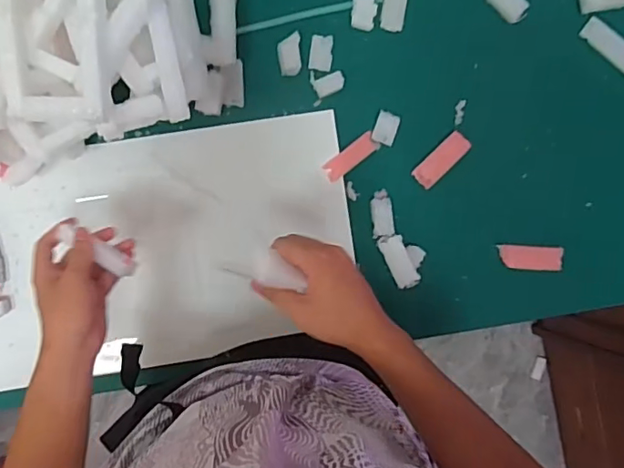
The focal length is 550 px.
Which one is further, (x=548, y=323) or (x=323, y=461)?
(x=548, y=323)

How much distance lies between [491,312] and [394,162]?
24.7 centimetres

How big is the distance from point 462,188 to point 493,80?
146 millimetres

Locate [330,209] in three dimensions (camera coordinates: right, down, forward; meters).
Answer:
(0.022, -0.031, 0.721)

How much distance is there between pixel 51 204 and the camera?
0.675 meters

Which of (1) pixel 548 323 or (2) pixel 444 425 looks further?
(1) pixel 548 323

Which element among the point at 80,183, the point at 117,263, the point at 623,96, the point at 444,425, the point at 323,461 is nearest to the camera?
the point at 323,461

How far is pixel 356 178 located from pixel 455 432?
1.205ft

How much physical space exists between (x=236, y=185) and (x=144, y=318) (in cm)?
21.2

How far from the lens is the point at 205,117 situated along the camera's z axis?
0.705 m

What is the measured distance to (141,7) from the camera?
1.669 feet

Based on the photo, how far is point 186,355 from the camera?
69.7 centimetres

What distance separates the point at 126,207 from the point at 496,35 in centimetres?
53.2

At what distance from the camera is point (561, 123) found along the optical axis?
0.769 m

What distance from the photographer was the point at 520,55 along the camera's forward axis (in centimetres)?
75.3

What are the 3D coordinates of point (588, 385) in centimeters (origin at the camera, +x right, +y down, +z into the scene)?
(62.2, 34.5, 126.9)

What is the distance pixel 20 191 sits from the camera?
66.6 centimetres

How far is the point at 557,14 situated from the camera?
0.753m

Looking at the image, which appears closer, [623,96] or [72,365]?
[72,365]

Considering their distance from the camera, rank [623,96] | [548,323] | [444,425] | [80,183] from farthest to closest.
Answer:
[548,323] > [623,96] > [80,183] > [444,425]

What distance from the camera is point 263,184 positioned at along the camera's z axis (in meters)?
0.710

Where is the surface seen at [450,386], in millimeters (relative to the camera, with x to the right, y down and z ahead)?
(113, 127, 456)

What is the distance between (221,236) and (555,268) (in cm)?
44.3
